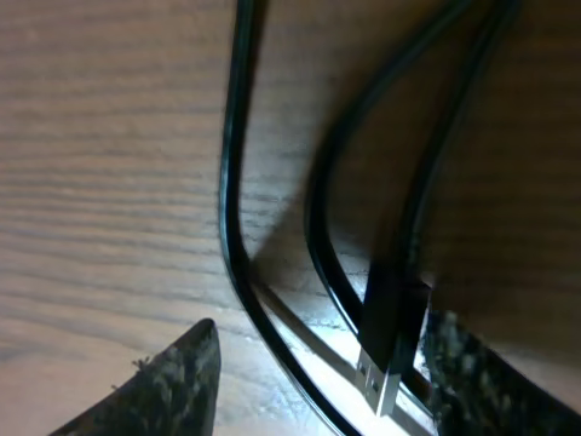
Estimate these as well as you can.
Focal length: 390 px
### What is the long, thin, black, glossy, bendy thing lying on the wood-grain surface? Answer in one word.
Cable

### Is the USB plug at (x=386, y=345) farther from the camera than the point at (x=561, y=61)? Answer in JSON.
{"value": true}

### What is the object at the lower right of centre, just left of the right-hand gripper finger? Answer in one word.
Plug

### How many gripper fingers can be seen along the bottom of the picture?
There are two gripper fingers.

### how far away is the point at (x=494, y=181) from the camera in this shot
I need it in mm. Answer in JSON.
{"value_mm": 79}

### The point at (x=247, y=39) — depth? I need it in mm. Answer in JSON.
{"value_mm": 85}

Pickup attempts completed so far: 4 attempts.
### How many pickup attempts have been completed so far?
4 attempts have been completed so far.

